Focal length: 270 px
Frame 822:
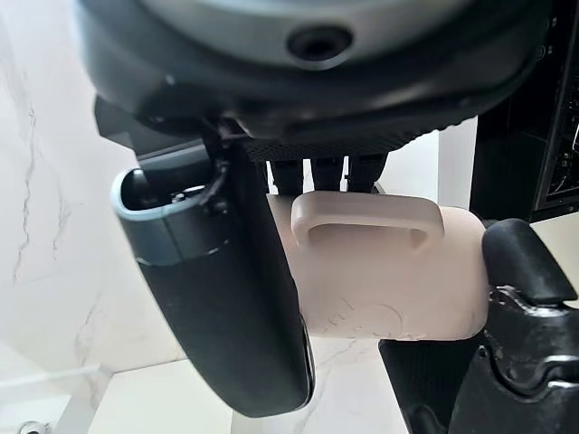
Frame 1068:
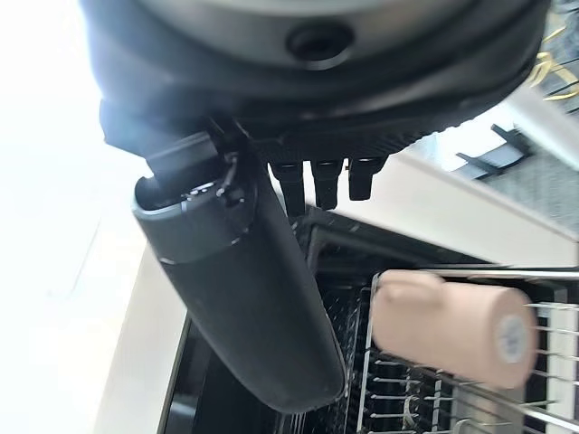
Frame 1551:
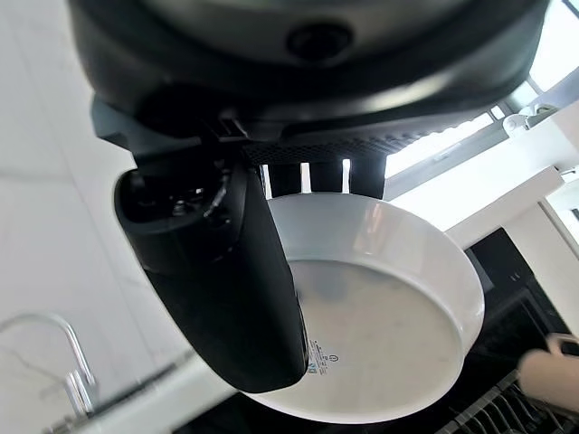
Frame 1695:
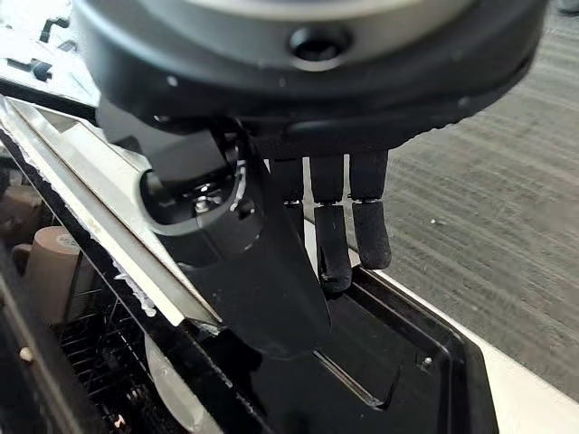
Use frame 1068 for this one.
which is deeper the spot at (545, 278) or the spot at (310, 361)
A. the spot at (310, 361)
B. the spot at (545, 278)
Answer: B.
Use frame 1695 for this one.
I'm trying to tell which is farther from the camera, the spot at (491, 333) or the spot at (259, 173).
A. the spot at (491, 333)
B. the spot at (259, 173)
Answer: A.
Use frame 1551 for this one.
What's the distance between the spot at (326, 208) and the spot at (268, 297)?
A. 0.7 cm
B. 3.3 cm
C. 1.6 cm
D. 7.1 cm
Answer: D.
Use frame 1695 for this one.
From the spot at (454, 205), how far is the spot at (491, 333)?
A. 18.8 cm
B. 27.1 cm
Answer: B.
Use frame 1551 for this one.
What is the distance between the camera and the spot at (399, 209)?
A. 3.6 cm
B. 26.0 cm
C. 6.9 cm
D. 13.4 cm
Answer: D.
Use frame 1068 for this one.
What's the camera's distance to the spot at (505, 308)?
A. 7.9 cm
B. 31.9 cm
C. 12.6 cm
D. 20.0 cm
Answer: D.
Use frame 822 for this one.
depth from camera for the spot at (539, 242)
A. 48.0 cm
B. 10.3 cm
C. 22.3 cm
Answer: B.
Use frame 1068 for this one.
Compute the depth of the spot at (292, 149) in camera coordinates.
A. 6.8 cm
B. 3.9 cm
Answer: A.
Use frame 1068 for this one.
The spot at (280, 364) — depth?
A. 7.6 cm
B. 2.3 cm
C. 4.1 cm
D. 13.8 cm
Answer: A.
